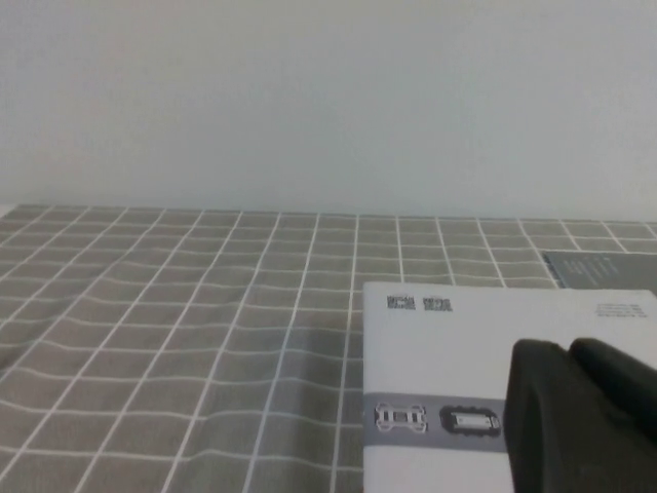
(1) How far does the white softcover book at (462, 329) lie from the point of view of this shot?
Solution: I'd say 16.2 inches.
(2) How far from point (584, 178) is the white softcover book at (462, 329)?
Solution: About 16.2 inches, straight-line.
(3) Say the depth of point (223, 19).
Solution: That's 27.2 inches.
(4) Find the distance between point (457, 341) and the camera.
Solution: It's roughly 15.7 inches from the lens.
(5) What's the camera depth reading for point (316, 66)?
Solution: 27.7 inches.
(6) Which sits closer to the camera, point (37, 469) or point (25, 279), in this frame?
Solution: point (37, 469)
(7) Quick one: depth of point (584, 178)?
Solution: Looks like 28.9 inches.
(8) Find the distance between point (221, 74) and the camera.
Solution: Around 28.2 inches.
